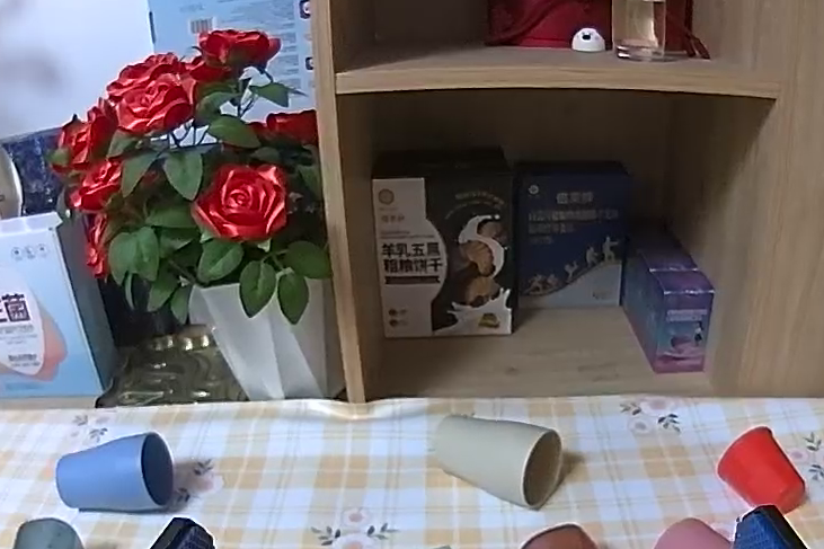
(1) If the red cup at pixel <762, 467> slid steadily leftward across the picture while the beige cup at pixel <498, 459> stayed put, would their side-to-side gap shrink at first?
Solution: yes
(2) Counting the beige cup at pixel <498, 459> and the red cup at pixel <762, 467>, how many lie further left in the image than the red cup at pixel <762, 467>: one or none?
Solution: one
